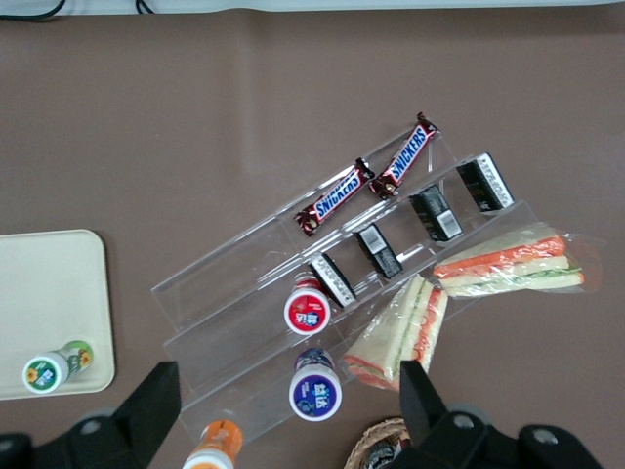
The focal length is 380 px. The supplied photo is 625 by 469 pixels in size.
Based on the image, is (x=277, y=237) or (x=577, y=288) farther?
(x=277, y=237)

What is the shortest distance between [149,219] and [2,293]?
0.271m

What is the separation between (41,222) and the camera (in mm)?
612

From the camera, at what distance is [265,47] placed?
2.003ft

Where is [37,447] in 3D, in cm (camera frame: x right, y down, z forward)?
(-7.3, 5.6, 9.7)

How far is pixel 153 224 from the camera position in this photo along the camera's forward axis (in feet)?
2.017

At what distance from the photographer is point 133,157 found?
61.2cm

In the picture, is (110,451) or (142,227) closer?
(110,451)

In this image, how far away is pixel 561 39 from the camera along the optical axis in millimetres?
615

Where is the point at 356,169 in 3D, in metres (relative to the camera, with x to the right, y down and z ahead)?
(0.061, -0.099, 0.571)

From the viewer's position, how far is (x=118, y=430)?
97mm

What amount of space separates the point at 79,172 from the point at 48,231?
10.9 cm

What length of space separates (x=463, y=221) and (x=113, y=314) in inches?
23.00

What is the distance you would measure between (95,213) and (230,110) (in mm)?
279

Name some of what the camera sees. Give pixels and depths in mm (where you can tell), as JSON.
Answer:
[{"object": "clear stepped shelf", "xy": [244, 283]}, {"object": "tray", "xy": [49, 283], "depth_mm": 612}]

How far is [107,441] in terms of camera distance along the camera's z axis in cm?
9.0

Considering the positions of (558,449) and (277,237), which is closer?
(558,449)

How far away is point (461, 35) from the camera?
2.013 feet
